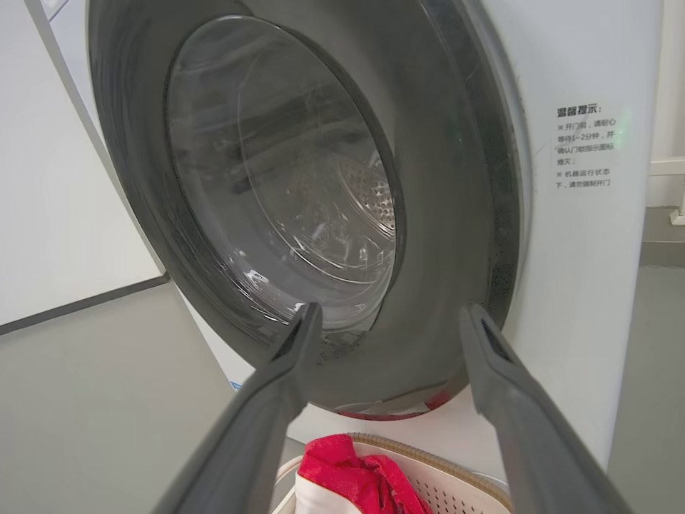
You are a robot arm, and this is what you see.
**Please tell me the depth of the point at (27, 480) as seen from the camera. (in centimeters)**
71.4 cm.

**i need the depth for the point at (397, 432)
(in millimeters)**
421 mm.

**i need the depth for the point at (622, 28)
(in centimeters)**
16.1 cm.

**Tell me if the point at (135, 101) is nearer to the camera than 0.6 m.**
Yes.

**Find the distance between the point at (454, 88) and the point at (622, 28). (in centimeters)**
8.3 cm.

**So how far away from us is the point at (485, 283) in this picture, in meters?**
0.226 m.

